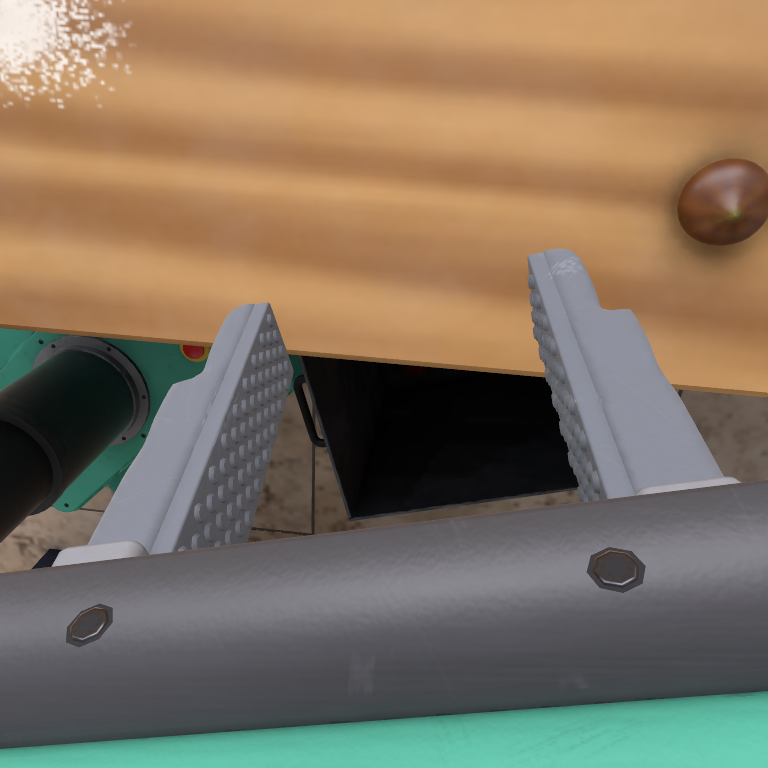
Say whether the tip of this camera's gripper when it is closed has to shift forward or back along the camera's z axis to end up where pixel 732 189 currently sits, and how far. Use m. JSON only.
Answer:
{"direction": "forward", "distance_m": 0.091}

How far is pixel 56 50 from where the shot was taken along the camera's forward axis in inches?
10.58

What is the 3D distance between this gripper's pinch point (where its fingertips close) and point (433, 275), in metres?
0.14

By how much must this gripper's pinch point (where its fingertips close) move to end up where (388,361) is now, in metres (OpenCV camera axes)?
(-0.002, 0.005, 0.159)

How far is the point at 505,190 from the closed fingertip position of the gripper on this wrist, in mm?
143

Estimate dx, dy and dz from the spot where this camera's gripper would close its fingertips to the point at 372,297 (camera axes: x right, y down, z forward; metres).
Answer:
(-0.010, -0.023, 0.145)

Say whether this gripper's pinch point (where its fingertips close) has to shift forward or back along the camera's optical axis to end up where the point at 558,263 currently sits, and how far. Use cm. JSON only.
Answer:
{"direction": "back", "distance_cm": 1.8}

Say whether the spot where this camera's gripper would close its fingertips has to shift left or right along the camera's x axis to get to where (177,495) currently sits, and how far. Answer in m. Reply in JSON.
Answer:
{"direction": "left", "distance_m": 0.036}

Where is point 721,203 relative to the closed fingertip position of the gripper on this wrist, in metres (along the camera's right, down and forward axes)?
(0.120, -0.051, 0.093)

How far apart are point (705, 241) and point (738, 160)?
0.101 feet

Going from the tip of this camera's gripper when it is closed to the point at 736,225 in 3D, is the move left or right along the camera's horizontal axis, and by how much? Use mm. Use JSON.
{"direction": "right", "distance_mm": 127}

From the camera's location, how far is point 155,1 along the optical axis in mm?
257

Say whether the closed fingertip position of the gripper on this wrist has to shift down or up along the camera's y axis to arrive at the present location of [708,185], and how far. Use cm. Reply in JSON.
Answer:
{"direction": "up", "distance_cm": 5.8}

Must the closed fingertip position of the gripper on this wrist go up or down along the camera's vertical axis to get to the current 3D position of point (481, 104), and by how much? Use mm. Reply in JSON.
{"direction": "up", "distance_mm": 94}

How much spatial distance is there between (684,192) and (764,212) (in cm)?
2.9

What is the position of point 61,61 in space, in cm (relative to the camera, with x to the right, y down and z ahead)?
(-13.1, -13.1, 27.0)

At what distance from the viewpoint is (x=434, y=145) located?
0.27 meters

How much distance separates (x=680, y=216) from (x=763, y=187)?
0.03m

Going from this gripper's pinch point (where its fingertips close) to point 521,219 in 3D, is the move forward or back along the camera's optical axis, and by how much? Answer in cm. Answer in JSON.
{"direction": "forward", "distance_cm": 12.4}

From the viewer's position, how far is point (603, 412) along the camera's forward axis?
0.311 feet
